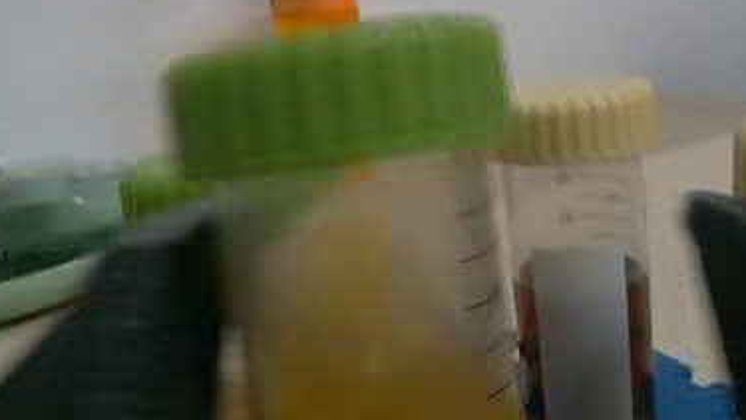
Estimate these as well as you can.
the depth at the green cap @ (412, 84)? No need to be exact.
Looks like 3 in.
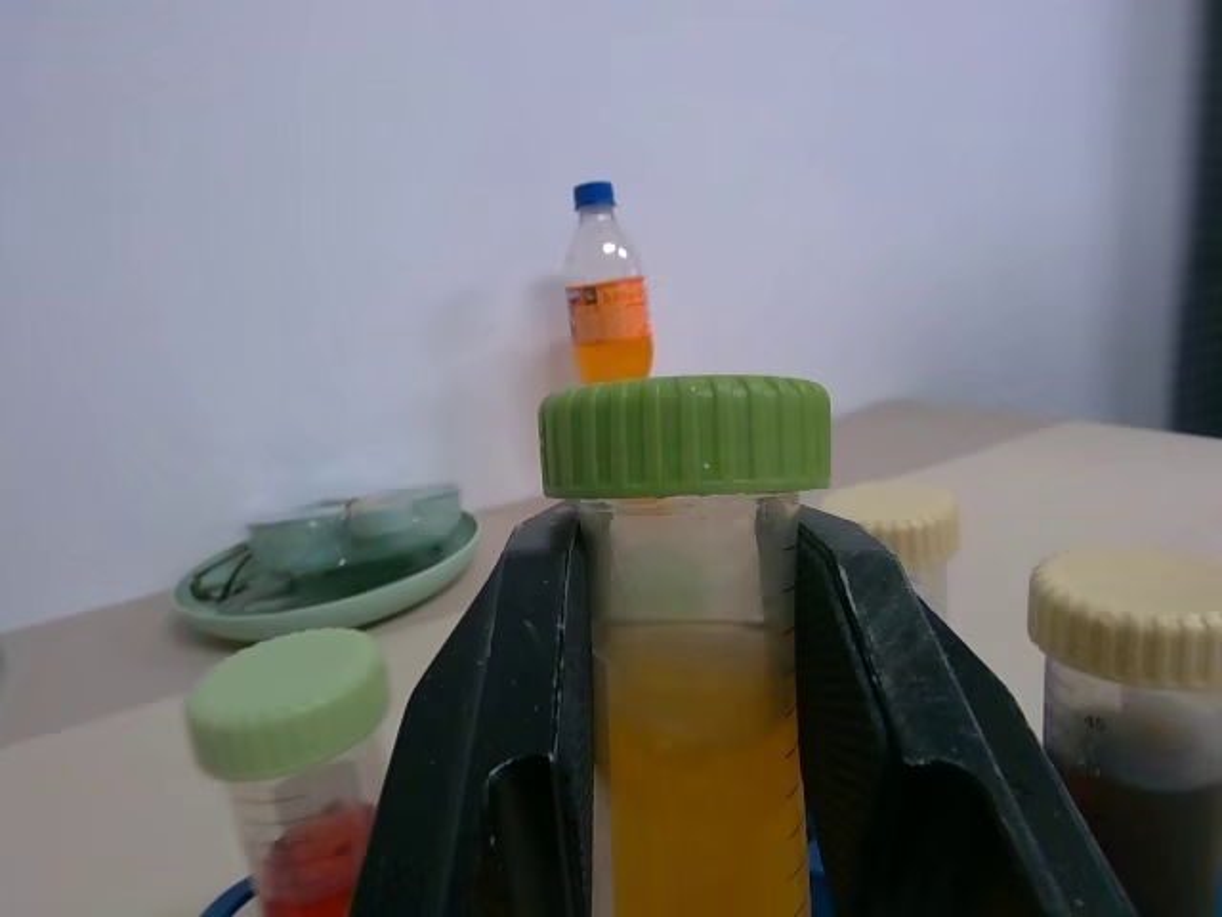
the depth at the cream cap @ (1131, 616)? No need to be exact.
Looks like 5 in.
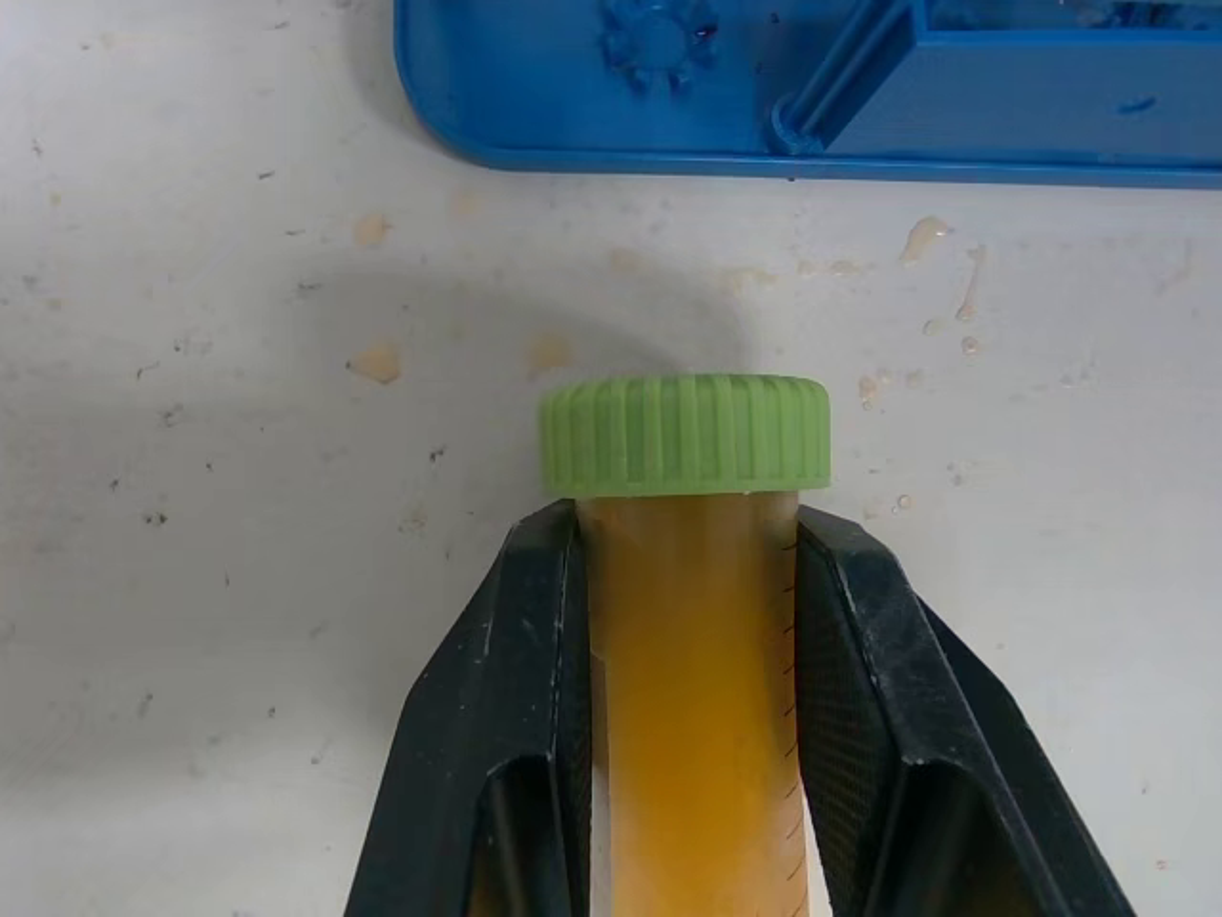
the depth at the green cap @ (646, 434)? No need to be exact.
Looks like 3 in.
